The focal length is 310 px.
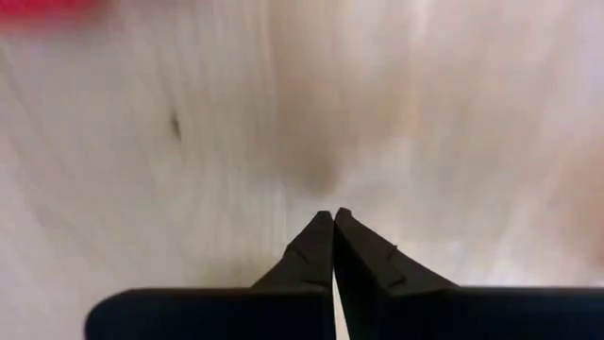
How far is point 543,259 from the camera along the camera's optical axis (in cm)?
14.9

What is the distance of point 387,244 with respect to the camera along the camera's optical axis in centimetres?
7.9

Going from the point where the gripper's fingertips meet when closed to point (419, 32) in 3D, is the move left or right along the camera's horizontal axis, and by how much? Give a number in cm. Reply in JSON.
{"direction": "right", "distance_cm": 2.7}

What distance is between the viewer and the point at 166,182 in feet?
0.37

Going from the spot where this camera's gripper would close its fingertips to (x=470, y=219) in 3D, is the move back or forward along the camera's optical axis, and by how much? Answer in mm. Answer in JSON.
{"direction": "forward", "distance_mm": 25}

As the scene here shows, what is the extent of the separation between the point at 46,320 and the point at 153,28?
0.475 feet

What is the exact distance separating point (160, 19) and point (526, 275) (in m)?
0.20

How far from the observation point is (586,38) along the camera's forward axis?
0.10 meters

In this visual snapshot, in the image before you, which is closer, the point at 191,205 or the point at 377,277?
the point at 377,277

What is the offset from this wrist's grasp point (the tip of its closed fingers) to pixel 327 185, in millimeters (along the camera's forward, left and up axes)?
(10, 1, 13)

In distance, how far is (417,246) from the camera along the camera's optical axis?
0.14 meters

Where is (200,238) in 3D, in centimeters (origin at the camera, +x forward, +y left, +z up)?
(12.6, 4.3, -2.8)

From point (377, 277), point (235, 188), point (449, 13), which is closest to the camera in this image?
point (377, 277)

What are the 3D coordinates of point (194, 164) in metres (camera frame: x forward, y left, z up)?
(0.111, 0.039, 0.002)

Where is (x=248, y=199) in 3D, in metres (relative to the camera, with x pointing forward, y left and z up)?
(0.119, 0.021, -0.011)

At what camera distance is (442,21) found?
0.10 metres

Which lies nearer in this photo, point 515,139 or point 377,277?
point 377,277

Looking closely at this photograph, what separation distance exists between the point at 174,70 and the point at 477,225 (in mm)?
137

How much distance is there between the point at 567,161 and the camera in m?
0.12

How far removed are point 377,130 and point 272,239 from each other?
0.06 m

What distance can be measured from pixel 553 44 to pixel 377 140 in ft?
0.22

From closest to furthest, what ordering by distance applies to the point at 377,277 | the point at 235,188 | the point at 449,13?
the point at 377,277, the point at 449,13, the point at 235,188

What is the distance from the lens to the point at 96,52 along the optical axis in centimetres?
9.1

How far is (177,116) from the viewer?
4.02 inches

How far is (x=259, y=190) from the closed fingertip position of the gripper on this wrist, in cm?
3.1

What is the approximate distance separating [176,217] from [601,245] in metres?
0.20

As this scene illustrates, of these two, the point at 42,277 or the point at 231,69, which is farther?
the point at 42,277
